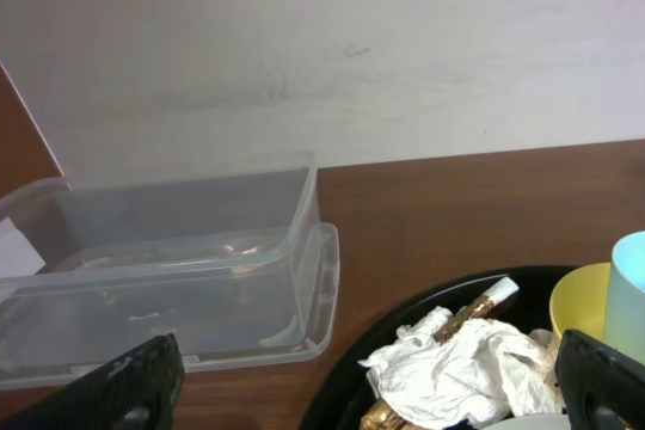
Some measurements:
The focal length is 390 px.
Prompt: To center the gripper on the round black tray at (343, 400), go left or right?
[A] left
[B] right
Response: [A] left

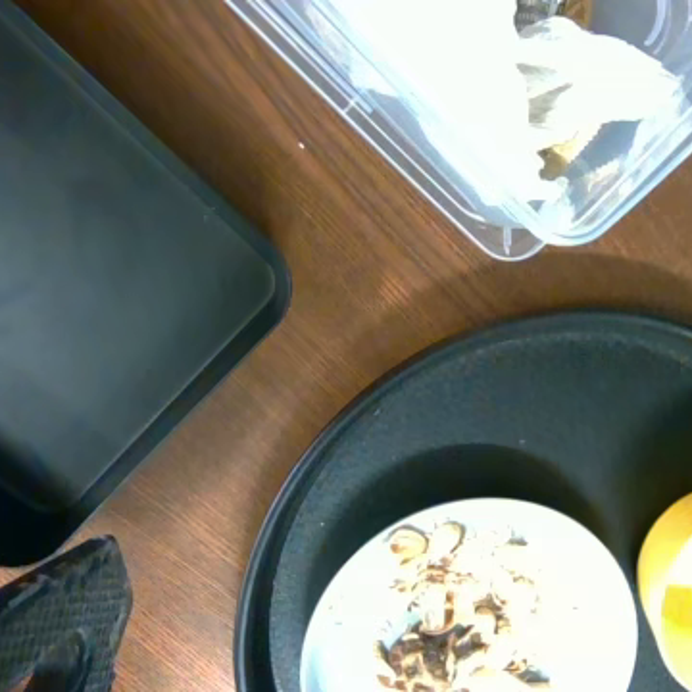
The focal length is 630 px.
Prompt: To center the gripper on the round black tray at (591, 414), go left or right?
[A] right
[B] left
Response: [A] right

